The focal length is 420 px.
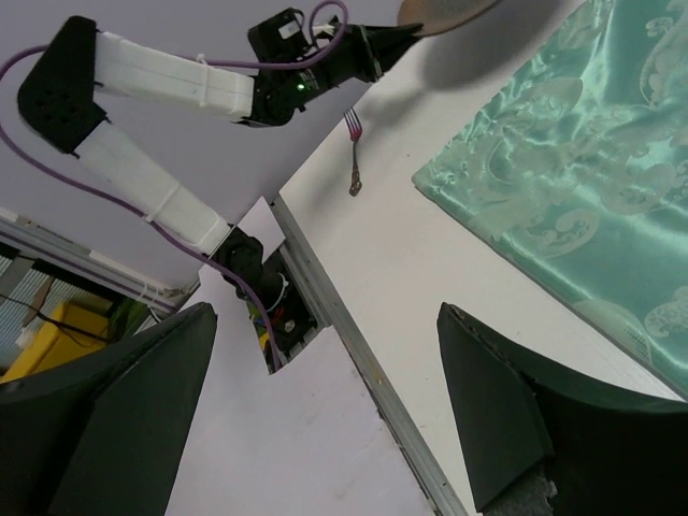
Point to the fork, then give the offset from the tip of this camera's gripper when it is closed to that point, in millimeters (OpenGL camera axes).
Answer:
(353, 151), offset (22, 216, -590)

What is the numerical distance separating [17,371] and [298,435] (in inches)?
148.11

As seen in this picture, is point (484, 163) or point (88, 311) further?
point (88, 311)

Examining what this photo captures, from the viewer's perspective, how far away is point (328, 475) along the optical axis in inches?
17.71

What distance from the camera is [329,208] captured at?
707mm

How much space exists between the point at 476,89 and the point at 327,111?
347 mm

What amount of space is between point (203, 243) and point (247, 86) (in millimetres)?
209

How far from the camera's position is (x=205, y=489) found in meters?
0.577

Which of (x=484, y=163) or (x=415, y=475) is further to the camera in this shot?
(x=484, y=163)

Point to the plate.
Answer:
(452, 9)

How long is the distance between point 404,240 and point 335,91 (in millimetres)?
440

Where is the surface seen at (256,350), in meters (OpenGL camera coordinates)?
(-0.136, -0.134, -0.649)

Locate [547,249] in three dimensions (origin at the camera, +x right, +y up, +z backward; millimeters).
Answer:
(195, 14, -401)

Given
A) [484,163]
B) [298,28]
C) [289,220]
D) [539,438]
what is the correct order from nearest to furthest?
[539,438] < [484,163] < [298,28] < [289,220]

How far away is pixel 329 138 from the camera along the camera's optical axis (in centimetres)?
82.6

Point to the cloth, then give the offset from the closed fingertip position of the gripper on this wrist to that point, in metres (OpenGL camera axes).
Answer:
(581,183), offset (0.241, 0.097, -0.264)

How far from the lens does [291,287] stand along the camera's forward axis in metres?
0.654

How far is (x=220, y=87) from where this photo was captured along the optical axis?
0.518m

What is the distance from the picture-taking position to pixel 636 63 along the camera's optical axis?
1.423 feet

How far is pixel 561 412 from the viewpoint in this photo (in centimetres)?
6.7
